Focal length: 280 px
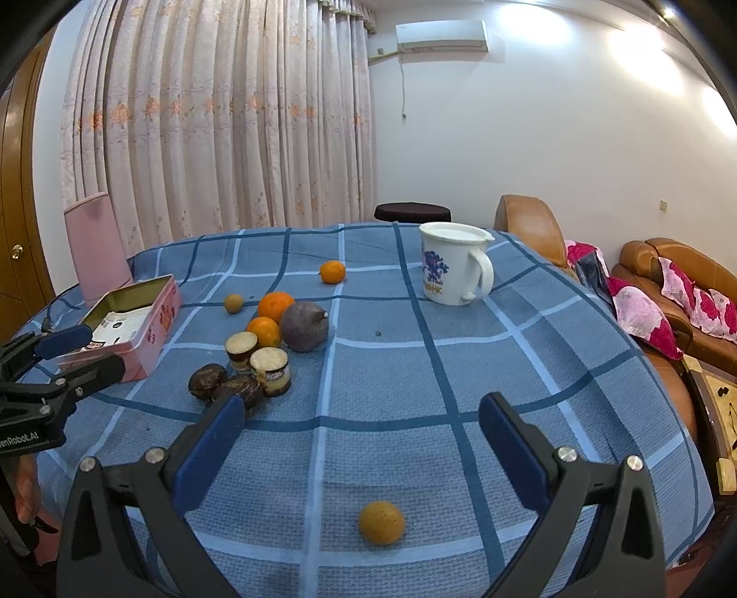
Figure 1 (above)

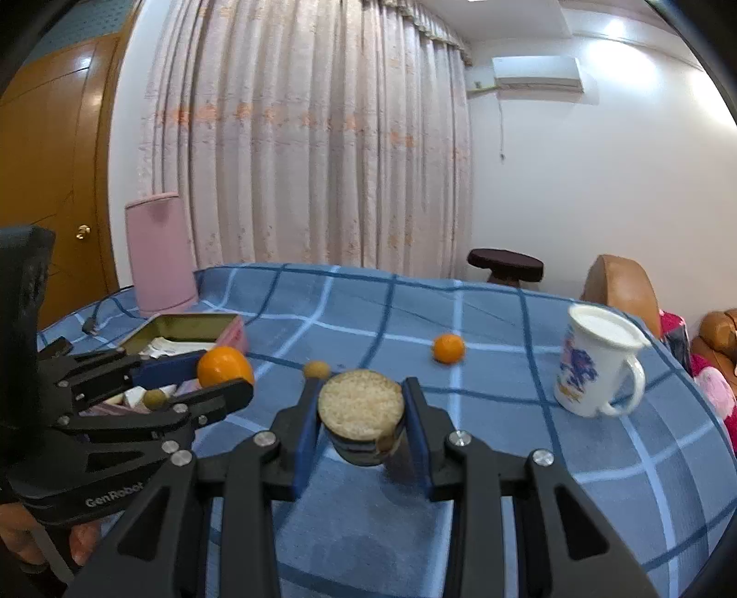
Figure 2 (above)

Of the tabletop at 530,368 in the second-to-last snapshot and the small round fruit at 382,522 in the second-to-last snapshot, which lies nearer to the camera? small round fruit
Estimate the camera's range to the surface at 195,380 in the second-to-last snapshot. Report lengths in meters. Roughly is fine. 0.21
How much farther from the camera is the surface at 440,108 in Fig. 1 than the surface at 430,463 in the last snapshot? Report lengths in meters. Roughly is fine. 1.88
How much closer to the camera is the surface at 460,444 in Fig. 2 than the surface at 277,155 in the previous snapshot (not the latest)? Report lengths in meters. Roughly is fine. 1.39
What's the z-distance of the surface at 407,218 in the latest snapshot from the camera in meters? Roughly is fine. 1.86
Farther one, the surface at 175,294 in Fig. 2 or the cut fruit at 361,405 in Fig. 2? surface at 175,294 in Fig. 2
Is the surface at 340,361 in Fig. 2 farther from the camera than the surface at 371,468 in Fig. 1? yes
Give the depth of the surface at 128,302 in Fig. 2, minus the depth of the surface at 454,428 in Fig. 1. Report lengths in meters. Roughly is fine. 0.28
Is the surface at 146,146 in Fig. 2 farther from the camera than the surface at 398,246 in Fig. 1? yes
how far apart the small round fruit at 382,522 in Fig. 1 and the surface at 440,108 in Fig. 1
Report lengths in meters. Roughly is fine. 2.77
